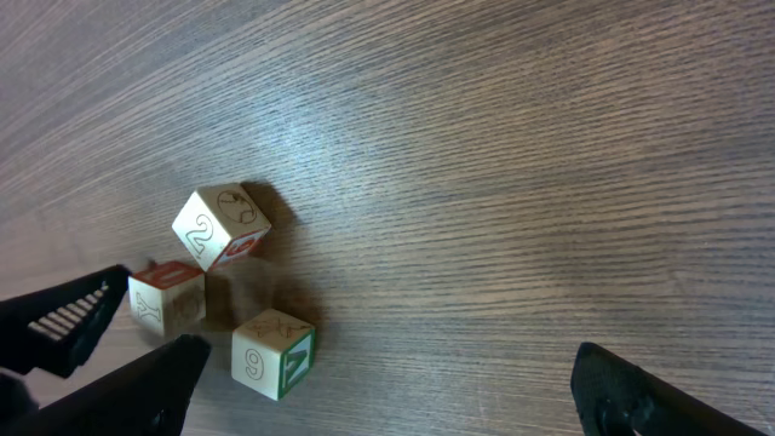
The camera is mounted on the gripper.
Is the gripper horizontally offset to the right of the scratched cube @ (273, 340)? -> yes
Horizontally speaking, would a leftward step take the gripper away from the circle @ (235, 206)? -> no
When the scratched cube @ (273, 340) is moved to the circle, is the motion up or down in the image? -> up
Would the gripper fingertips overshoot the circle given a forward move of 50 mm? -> no
